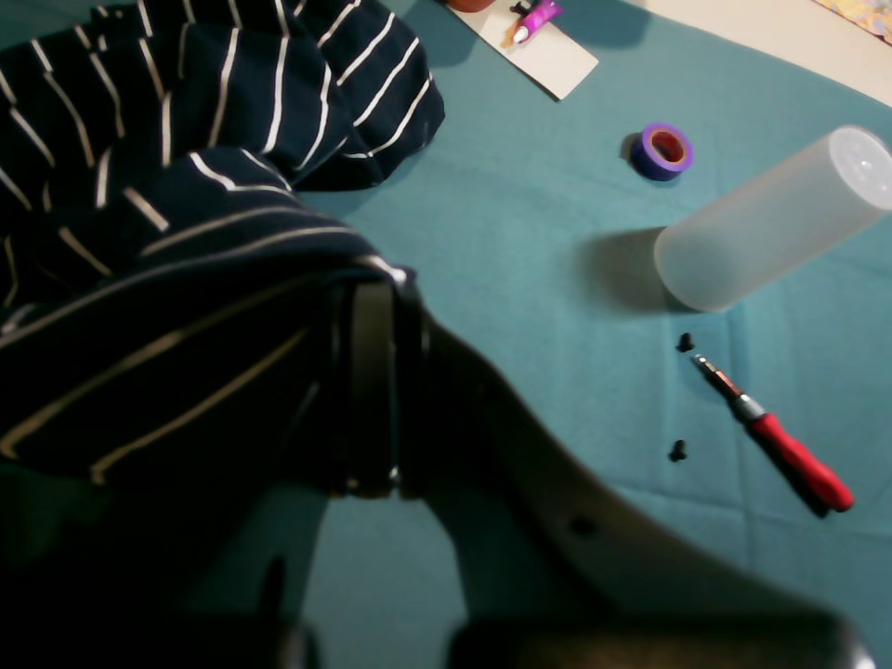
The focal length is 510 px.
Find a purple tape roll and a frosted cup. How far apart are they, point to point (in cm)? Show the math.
Purple tape roll: pixel (663, 151), depth ≈ 46.2 cm
Frosted cup: pixel (836, 187), depth ≈ 30.9 cm
Offset across the image ≈ 8.0 cm
Depth offset = 46.2 − 30.9 = 15.3 cm
Distance = √(offset across the image² + depth offset²) = √(8.0² + 15.3²) = 17.3 cm
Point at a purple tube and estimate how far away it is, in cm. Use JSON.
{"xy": [527, 29], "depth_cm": 46.9}
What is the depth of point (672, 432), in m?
0.368
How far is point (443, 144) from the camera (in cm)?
40.5
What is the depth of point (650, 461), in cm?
35.5
